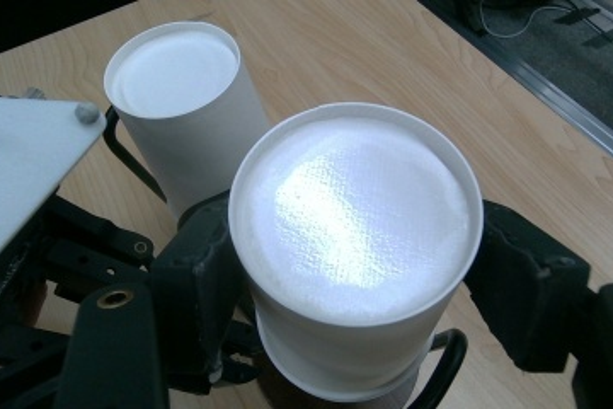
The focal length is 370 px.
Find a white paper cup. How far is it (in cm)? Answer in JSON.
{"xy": [355, 201], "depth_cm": 8.5}
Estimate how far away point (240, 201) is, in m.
0.084
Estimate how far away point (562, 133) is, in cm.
32.0
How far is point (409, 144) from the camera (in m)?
0.091
